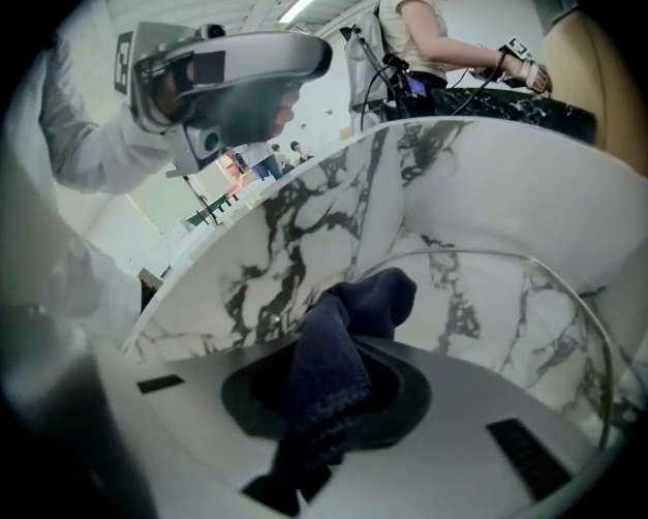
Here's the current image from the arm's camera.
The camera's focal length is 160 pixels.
[request] Which is farther away in this picture, pixel 362,140 or pixel 287,337?
[reply] pixel 362,140
[request] From where this photo was taken, how far away is the cloth near 338,355?
[reply] about 0.069 meters
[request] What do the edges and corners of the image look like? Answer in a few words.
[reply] Dark, with heavy vignetting
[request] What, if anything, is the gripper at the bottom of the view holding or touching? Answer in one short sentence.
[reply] It appears to be holding a dark blue piece of fabric.
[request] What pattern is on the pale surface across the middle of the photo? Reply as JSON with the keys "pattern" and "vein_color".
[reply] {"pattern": "marble", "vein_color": "dark grey"}
